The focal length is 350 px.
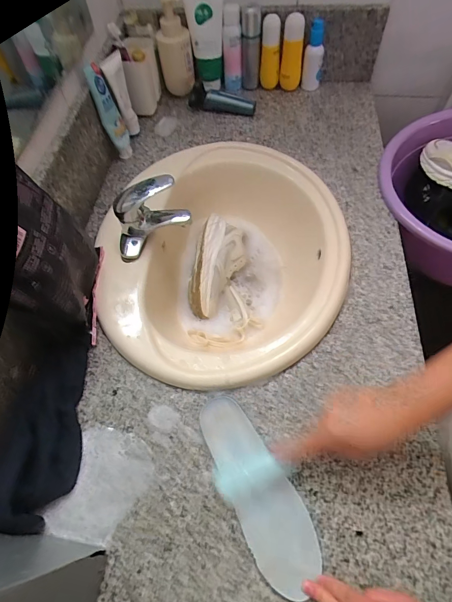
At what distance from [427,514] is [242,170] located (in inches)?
26.54

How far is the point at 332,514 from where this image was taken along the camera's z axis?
43.0cm

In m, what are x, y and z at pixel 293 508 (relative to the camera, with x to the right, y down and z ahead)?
(0.084, 0.256, 0.432)

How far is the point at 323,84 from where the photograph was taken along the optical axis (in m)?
0.879

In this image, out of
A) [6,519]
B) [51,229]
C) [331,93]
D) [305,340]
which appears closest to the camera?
[6,519]

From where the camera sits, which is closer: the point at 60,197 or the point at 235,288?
the point at 60,197

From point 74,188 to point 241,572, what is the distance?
63.6cm

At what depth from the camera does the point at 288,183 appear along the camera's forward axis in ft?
2.410

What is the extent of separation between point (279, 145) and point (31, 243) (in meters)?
0.571

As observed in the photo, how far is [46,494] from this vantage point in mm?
439

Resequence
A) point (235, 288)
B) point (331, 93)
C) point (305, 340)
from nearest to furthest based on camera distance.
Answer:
point (305, 340), point (235, 288), point (331, 93)

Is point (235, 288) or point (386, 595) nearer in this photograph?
point (386, 595)

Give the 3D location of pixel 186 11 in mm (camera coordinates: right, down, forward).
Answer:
(-90, -649, 784)

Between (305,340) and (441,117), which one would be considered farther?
(441,117)

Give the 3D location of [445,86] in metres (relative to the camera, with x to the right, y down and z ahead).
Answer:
(0.570, -0.558, 0.909)

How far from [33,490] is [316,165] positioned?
74.0cm

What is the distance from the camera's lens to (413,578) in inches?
15.54

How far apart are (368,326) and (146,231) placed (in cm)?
40.7

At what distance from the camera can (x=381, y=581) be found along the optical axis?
15.56 inches

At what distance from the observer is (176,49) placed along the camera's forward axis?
2.641ft

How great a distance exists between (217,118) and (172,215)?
1.221 feet

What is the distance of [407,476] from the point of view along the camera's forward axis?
0.446 metres

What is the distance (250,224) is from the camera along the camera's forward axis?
79.2cm
